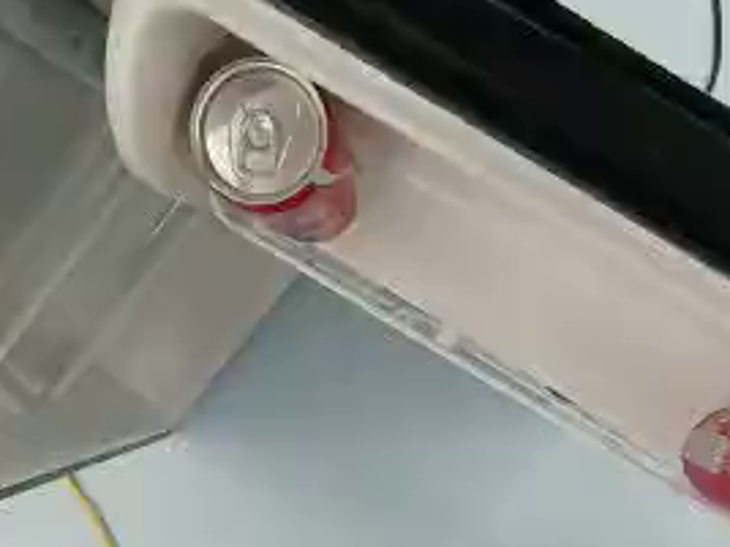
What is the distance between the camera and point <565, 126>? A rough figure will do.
Roughly 19 centimeters.

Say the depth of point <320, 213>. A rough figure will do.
Point <320, 213> sits about 31 centimeters away.

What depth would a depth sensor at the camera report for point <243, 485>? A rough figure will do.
About 98 centimeters from the camera.

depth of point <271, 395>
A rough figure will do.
Approximately 99 centimeters.

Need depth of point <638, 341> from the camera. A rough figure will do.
Estimated at 33 centimeters.

